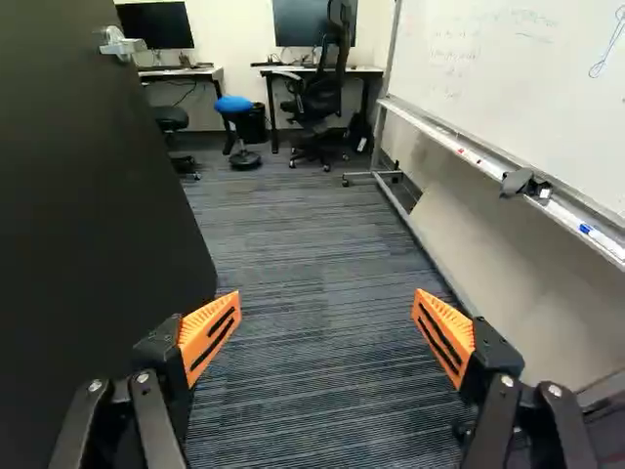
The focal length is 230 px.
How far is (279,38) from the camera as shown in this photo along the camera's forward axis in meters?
2.203

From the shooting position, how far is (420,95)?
1263mm

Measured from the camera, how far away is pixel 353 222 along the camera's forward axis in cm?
168.4

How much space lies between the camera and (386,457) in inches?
29.32

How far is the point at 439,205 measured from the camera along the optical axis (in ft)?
4.551

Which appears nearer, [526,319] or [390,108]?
[526,319]

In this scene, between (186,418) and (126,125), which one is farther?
(186,418)

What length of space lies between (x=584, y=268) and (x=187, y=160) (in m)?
2.892

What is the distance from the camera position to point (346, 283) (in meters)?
1.267

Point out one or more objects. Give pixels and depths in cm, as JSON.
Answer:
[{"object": "black chair", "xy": [322, 97], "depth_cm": 205.4}, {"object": "blue-topped stool", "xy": [233, 106], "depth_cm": 193.1}, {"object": "silver handle", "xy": [121, 43], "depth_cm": 54.7}, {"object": "wheeled whiteboard", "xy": [507, 87], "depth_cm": 76.0}]

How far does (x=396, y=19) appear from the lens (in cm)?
143.2

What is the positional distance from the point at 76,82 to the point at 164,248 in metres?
0.446

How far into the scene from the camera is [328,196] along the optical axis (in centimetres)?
195.2

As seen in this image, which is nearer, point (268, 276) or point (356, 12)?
point (268, 276)

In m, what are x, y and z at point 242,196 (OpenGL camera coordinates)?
(-0.654, 0.411, -1.938)

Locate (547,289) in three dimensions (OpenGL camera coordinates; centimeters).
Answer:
(81.3, -15.7, -81.4)

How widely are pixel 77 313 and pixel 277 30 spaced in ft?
9.136

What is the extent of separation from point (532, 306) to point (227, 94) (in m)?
3.318
